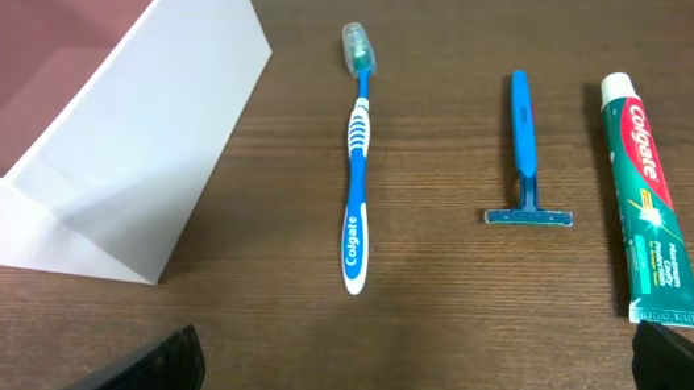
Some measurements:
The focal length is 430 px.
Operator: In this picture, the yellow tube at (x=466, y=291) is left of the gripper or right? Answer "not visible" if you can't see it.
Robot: not visible
Operator: sideways offset the blue razor at (x=523, y=154) vs gripper
(in inches)
Answer "not visible" if you can't see it.
Robot: 2.4 in right
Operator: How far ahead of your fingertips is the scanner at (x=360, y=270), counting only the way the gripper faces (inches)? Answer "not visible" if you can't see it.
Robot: not visible
Operator: Find the toothpaste tube. Give the pixel, then the depth in inches. Answer "not visible" if you can't see it.
Robot: (x=651, y=200), 8.1 in
